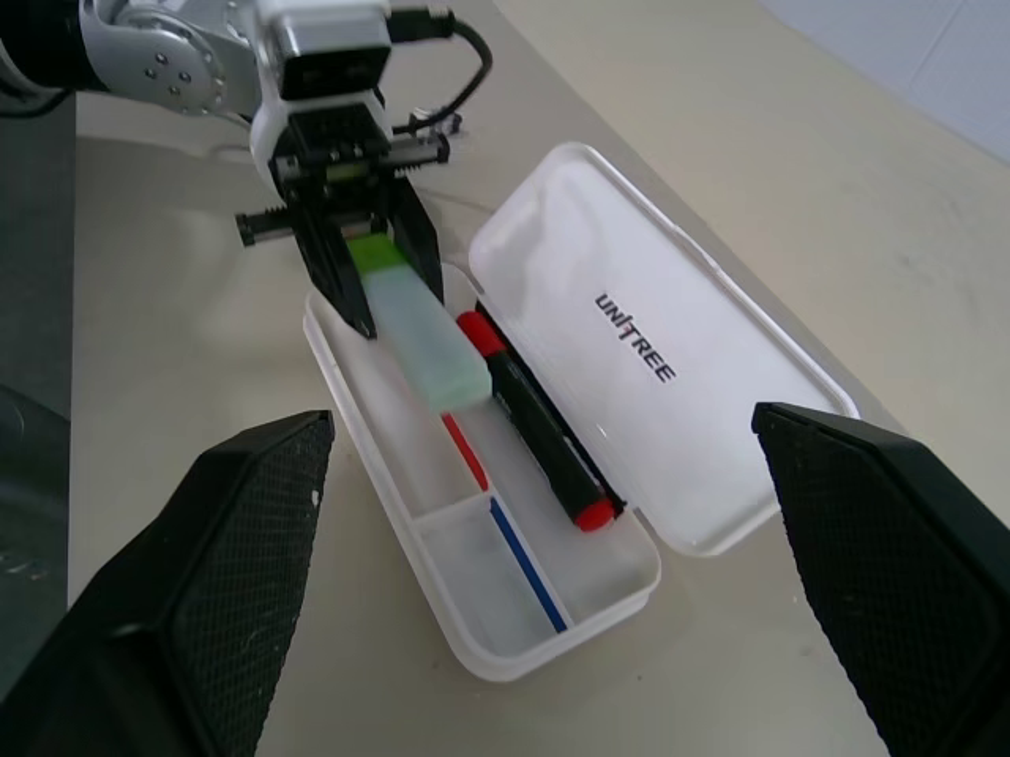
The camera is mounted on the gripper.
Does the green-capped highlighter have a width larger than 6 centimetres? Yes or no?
No.
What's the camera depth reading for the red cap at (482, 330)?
~30.3 centimetres.
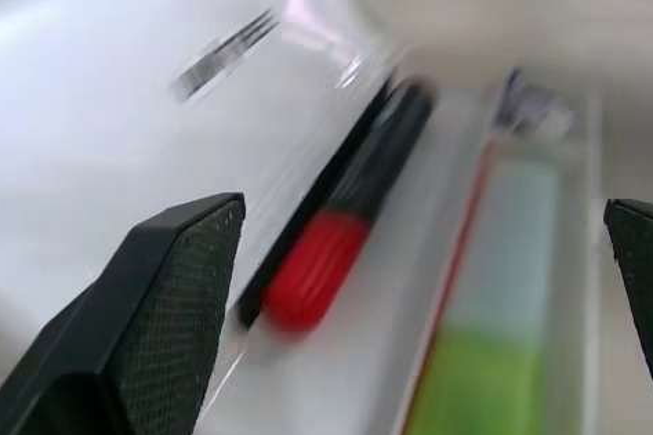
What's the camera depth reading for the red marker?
~13.7 centimetres.
